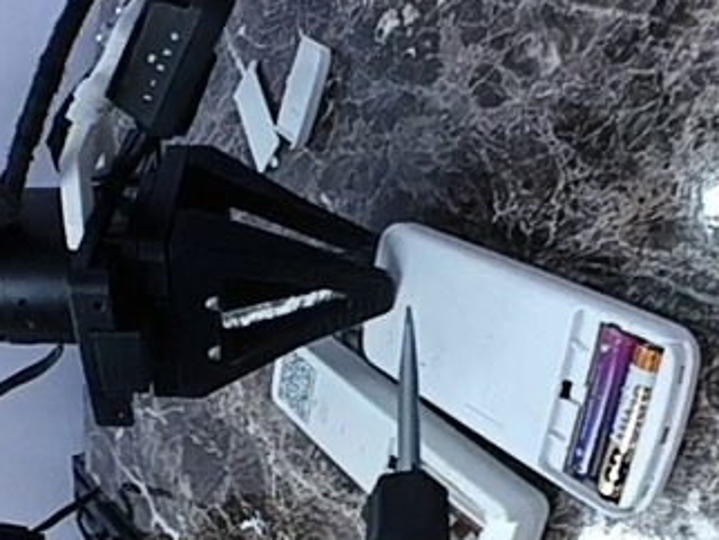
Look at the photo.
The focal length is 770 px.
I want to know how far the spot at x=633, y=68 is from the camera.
It's about 20.5 centimeters away.

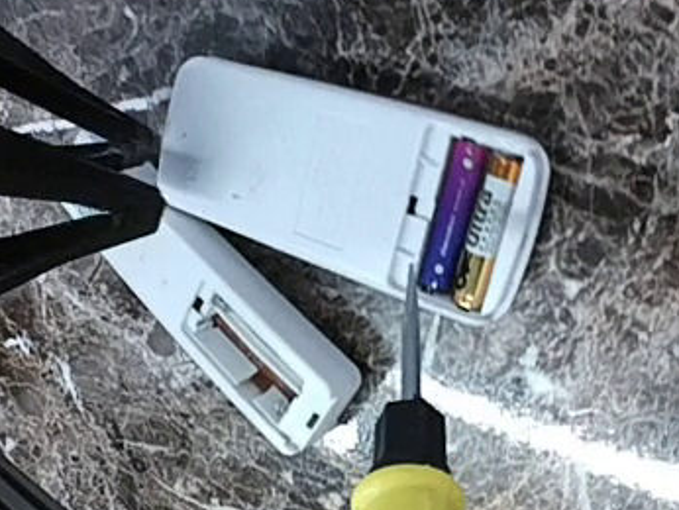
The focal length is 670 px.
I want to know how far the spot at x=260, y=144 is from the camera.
It's about 20.9 centimeters away.

